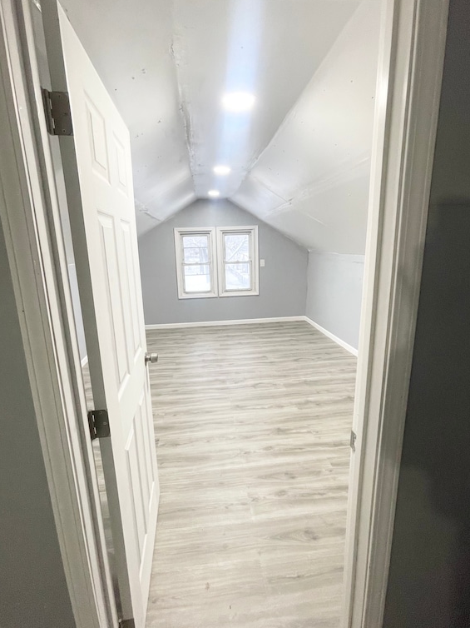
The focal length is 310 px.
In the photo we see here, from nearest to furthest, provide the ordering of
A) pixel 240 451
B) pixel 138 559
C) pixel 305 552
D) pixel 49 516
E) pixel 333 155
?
pixel 49 516 → pixel 138 559 → pixel 305 552 → pixel 333 155 → pixel 240 451

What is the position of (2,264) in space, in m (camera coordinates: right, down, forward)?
(-0.51, -0.11, 0.67)

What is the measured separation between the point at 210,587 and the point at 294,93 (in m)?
2.34

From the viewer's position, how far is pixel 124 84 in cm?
126

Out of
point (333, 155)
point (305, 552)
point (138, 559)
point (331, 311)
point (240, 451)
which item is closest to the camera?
point (138, 559)

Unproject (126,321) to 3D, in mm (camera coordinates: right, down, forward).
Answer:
(-430, 24, 1234)

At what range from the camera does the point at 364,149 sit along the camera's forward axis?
5.47 ft

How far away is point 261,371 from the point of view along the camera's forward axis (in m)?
3.75

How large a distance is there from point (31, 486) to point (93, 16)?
52.9 inches

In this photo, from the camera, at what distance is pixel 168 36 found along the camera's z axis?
3.44ft

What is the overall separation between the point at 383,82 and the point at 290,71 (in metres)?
0.79

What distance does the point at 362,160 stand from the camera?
1793 millimetres

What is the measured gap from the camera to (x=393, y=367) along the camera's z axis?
2.64 ft

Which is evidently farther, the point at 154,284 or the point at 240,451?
the point at 154,284

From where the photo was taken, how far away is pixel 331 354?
13.9 feet

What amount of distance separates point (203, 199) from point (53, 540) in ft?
16.9

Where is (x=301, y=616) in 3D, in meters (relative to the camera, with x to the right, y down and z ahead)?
(0.27, 1.24, 1.34)

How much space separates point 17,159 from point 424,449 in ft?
3.94

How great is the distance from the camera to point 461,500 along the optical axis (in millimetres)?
932

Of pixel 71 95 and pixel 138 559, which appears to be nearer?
pixel 71 95

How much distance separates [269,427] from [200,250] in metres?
3.82

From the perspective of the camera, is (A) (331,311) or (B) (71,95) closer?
(B) (71,95)

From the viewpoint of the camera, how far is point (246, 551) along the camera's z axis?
161 cm
